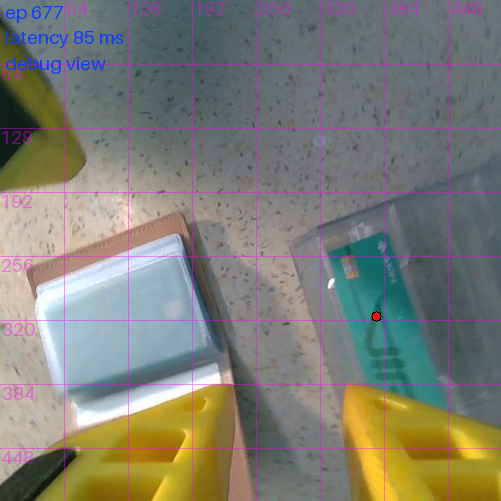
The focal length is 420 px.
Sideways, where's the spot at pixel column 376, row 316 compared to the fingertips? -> right 1.6 inches
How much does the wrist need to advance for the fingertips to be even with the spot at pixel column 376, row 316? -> about 3.4 inches
